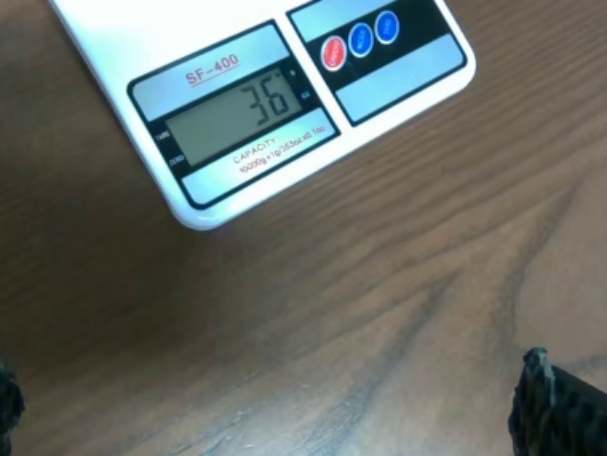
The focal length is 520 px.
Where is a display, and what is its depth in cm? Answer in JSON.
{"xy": [256, 103], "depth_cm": 20.4}
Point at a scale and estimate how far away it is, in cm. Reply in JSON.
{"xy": [270, 40], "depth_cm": 21.0}
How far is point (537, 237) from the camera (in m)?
0.227
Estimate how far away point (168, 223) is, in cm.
20.2
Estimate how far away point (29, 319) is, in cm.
18.4
